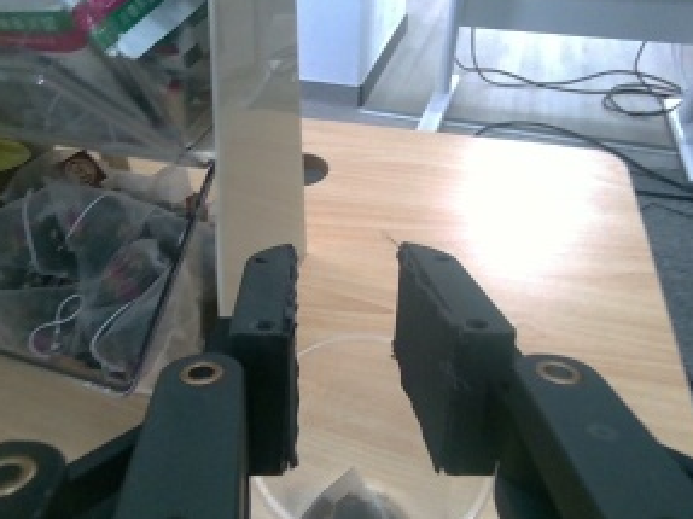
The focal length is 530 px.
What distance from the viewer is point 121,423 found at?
0.826 feet

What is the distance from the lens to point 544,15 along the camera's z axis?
1.63 metres

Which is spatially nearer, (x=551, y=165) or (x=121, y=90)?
(x=121, y=90)

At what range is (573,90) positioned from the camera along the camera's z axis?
1927mm

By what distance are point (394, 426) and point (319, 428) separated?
36mm

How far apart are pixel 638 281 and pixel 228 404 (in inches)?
13.04

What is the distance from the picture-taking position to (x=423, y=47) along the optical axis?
7.356 feet

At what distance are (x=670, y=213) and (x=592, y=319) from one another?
130.7 cm

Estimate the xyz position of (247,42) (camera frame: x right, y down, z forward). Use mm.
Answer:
(-39, -84, 200)

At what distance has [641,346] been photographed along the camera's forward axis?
296mm

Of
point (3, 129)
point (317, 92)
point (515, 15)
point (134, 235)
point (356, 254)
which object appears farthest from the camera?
point (317, 92)

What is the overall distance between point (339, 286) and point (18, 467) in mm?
272

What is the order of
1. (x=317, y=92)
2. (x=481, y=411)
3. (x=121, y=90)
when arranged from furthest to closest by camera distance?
(x=317, y=92) → (x=121, y=90) → (x=481, y=411)

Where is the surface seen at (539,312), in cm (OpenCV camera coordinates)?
(11.0, 3.0, 31.1)

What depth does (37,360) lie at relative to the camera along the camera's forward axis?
7.27 inches

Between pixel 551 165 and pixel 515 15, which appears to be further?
pixel 515 15

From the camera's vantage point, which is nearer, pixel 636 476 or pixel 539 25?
pixel 636 476

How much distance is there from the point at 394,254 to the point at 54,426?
219mm

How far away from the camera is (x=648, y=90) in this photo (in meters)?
1.89

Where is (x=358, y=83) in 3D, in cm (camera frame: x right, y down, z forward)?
(3.8, -60.8, 181.5)

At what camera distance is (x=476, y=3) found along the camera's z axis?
5.380ft

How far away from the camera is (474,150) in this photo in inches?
17.41

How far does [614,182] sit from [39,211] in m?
0.39
